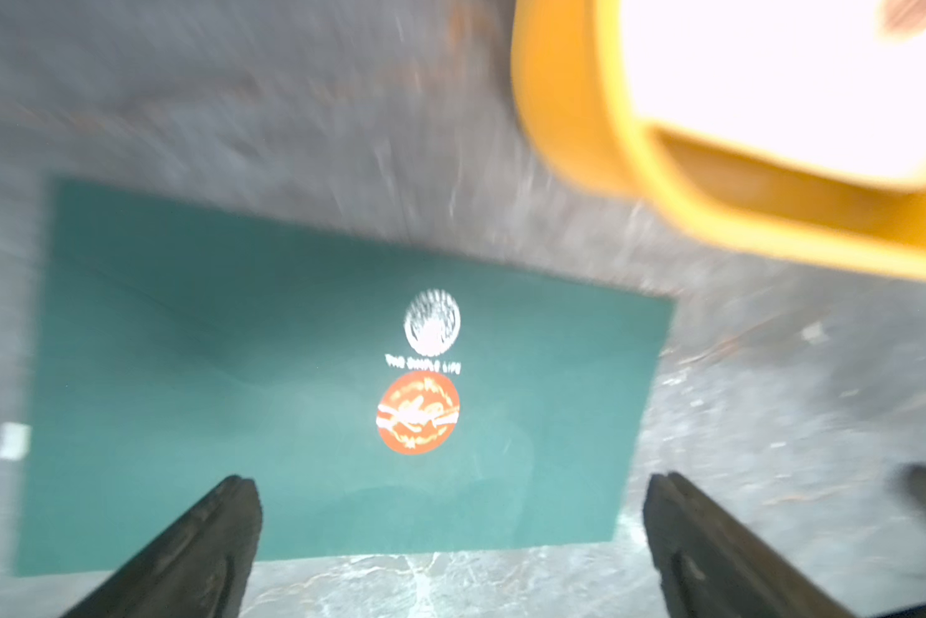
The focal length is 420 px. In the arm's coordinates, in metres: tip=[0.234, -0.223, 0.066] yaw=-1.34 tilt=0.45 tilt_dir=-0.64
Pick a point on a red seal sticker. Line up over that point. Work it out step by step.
Red seal sticker: at (419, 405)
Spot straight below the gripper: (393, 372)
Error right in the image ≈ 0.009 m
Error up in the image ≈ -0.014 m
Image right, in the arm's axes = (cos(yaw), sin(yaw)) = (cos(-1.34), sin(-1.34)) = (0.229, -0.973)
Image up, in the arm's axes = (-sin(yaw), cos(yaw)) = (0.973, 0.229)
Move = error right × image right + error up × image up = 0.009 × (0.229, -0.973) + (-0.014) × (0.973, 0.229) = (-0.012, -0.012) m
Target = tip + move = (0.234, -0.223) + (-0.012, -0.012) = (0.222, -0.235) m
Distance to move = √((-0.012)² + (-0.012)²) = 0.017 m
Lined up to begin with (within 0.02 m)? 0.017 < 0.02, so yes
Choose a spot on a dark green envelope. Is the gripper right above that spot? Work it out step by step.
Dark green envelope: at (219, 325)
Spot straight below the gripper: (393, 372)
Error right in the image ≈ -0.053 m
Error up in the image ≈ 0.023 m
Image right, in the arm's axes = (cos(yaw), sin(yaw)) = (cos(-1.34), sin(-1.34)) = (0.229, -0.973)
Image up, in the arm's axes = (-sin(yaw), cos(yaw)) = (0.973, 0.229)
Move = error right × image right + error up × image up = -0.053 × (0.229, -0.973) + 0.023 × (0.973, 0.229) = (0.010, 0.057) m
Target = tip + move = (0.234, -0.223) + (0.010, 0.057) = (0.244, -0.166) m
Distance to move = √(0.010² + 0.057²) = 0.058 m
Lined up (within 0.02 m)? 0.058 ≥ 0.02, so no
